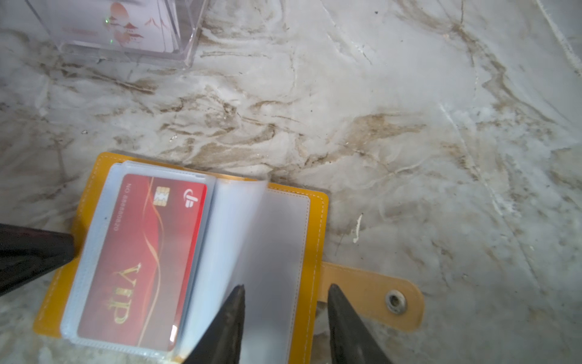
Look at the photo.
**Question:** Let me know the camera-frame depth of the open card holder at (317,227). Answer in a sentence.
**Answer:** The image puts the open card holder at (317,227) at a depth of 13.0 centimeters.

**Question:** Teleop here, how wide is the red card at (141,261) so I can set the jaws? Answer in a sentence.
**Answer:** The width of the red card at (141,261) is 5.3 centimeters.

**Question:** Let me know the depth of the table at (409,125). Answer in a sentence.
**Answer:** The camera sees the table at (409,125) at a depth of 15.7 centimeters.

